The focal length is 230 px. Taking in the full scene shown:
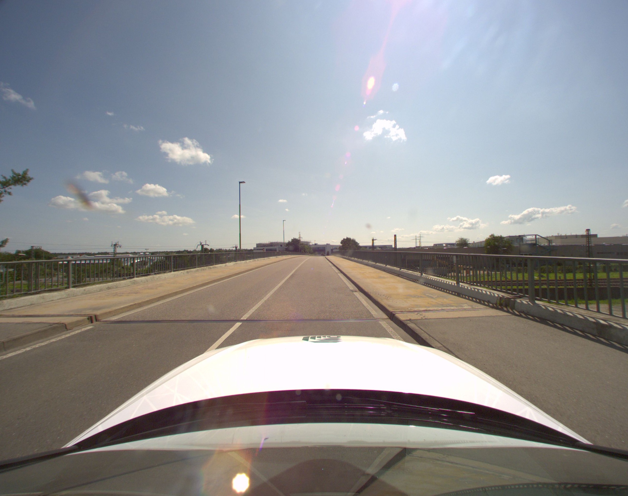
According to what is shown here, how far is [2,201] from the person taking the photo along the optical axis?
7.62 m

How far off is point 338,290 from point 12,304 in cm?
867

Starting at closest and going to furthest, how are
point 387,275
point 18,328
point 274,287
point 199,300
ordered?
1. point 18,328
2. point 199,300
3. point 274,287
4. point 387,275

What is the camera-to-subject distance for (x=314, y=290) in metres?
8.55

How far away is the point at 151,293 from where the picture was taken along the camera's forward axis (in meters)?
7.54

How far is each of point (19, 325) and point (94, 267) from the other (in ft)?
13.9

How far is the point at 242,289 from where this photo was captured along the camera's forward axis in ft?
29.5

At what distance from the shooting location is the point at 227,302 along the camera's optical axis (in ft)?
22.3

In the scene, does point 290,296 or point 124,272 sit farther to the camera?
point 124,272

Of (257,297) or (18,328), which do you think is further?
(257,297)

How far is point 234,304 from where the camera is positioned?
6.56 m

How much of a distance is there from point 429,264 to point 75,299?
11479mm

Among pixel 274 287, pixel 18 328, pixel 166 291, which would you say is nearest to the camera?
pixel 18 328

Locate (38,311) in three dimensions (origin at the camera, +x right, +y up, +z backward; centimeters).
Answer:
(-639, -146, -536)

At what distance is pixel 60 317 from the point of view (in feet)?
15.8

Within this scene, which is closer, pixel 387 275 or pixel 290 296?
pixel 290 296

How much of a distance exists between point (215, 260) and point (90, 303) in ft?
38.4

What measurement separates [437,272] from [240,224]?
2043cm

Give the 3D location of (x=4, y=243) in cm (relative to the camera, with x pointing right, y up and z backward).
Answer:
(-1128, 12, -846)

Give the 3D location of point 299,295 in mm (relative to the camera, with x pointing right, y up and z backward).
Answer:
(-620, -1560, -7542)

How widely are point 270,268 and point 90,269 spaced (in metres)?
11.8

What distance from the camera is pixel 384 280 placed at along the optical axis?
32.6 feet

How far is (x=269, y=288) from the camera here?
920 cm
